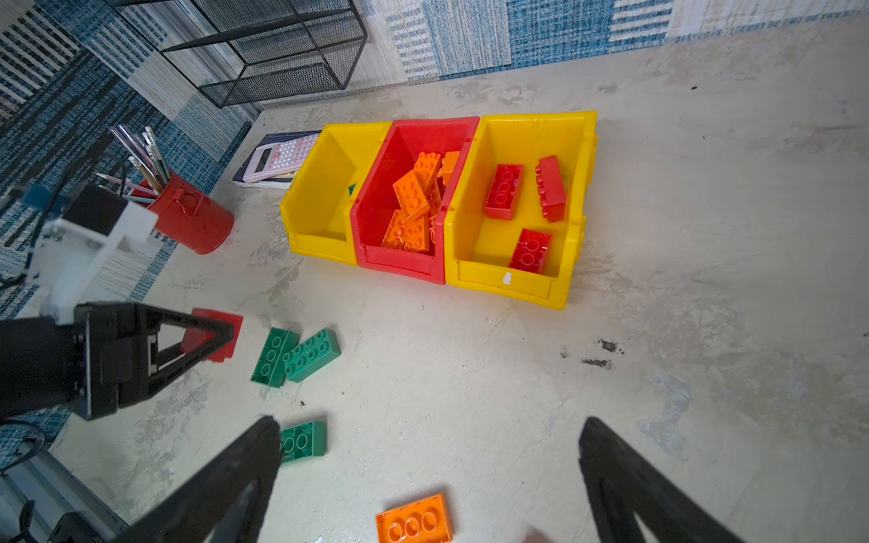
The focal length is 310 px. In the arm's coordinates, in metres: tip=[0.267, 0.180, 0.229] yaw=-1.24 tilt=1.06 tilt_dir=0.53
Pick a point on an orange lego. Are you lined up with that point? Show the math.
Orange lego: pixel (417, 523)
Spot straight below the gripper: (509, 458)
Offset right in the picture ≈ -0.082 m
Offset up in the picture ≈ -0.044 m
Picture right, in the arm's axes = (cos(yaw), sin(yaw)) = (cos(-1.24), sin(-1.24)) = (0.325, -0.946)
Picture up, in the arm's axes = (-sin(yaw), cos(yaw)) = (0.946, 0.325)
Move = offset right * picture right + offset up * picture up = -0.082 * (0.325, -0.946) + (-0.044) * (0.946, 0.325) = (-0.068, 0.063) m
New position = tip + move = (0.267, 0.180) + (-0.068, 0.063) = (0.199, 0.243) m
Length of the move = sqrt((-0.068)^2 + 0.063^2) = 0.093 m
Lined up (within 0.02 m)? 0.093 >= 0.02, so no
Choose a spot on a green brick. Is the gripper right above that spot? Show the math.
Green brick: pixel (318, 351)
Spot straight below the gripper: (509, 458)
Offset right in the picture ≈ -0.204 m
Offset up in the picture ≈ 0.105 m
Picture right, in the arm's axes = (cos(yaw), sin(yaw)) = (cos(-1.24), sin(-1.24)) = (0.325, -0.946)
Picture up, in the arm's axes = (-sin(yaw), cos(yaw)) = (0.946, 0.325)
Move = offset right * picture right + offset up * picture up = -0.204 * (0.325, -0.946) + 0.105 * (0.946, 0.325) = (0.033, 0.227) m
New position = tip + move = (0.267, 0.180) + (0.033, 0.227) = (0.300, 0.407) m
Length of the move = sqrt(0.033^2 + 0.227^2) = 0.229 m
Lined up (within 0.02 m)? 0.229 >= 0.02, so no
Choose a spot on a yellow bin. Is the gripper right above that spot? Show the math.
Yellow bin: pixel (511, 138)
Spot straight below the gripper: (509, 458)
Offset right in the picture ≈ 0.054 m
Offset up in the picture ≈ 0.291 m
Picture right, in the arm's axes = (cos(yaw), sin(yaw)) = (cos(-1.24), sin(-1.24)) = (0.325, -0.946)
Picture up, in the arm's axes = (-sin(yaw), cos(yaw)) = (0.946, 0.325)
Move = offset right * picture right + offset up * picture up = 0.054 * (0.325, -0.946) + 0.291 * (0.946, 0.325) = (0.293, 0.043) m
New position = tip + move = (0.267, 0.180) + (0.293, 0.043) = (0.560, 0.223) m
Length of the move = sqrt(0.293^2 + 0.043^2) = 0.296 m
Lined up (within 0.02 m)? 0.296 >= 0.02, so no
